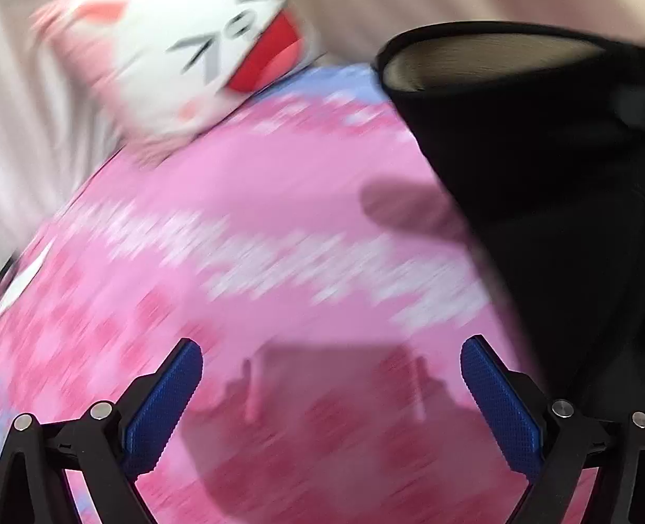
From where this photo was taken, how far away is the spot at pixel (277, 313)?

About 22.0 cm

what is distance of the spot at pixel (288, 82) to the camera

About 50.8 cm

Could you estimate how far the spot at pixel (134, 359) is from the camera?

About 20.6 cm

What is the depth value of the spot at pixel (169, 77)?

About 33.9 cm

Looking at this photo, what's the depth of the spot at pixel (478, 357)?

About 9.7 cm

Need the farther of the spot at pixel (435, 207) and the spot at pixel (206, 159) from the camera.

The spot at pixel (206, 159)

Find the real distance, not the image one, between the spot at pixel (478, 357) and the spot at pixel (134, 359).

About 22.5 cm

Can you estimate how far the spot at pixel (288, 82) is from the spot at pixel (277, 313)?

About 45.5 cm

